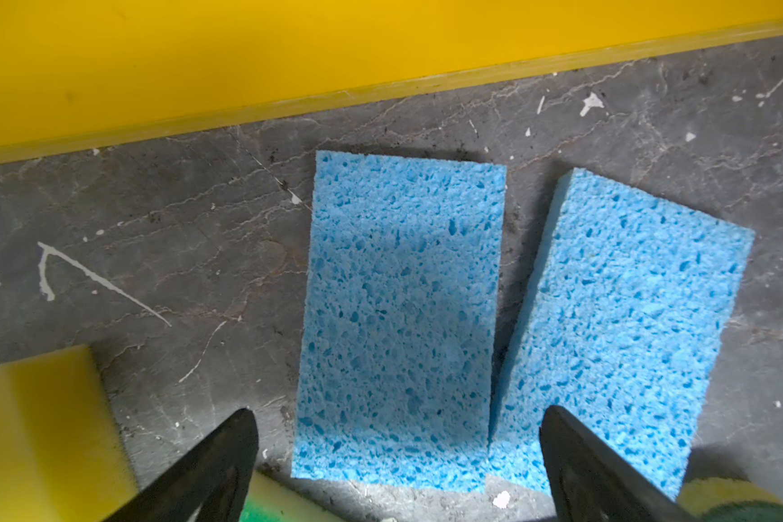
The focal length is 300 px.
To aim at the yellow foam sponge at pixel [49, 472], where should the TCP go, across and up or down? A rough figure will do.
left 124 mm, down 25 mm
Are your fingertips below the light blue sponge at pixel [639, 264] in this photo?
yes
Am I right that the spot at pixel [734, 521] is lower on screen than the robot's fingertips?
yes
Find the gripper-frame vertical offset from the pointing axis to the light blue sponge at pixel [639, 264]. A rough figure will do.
up 31 mm
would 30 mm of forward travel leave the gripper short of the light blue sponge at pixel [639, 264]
yes
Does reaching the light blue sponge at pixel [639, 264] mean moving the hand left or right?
right
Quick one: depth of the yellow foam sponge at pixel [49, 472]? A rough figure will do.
108 mm
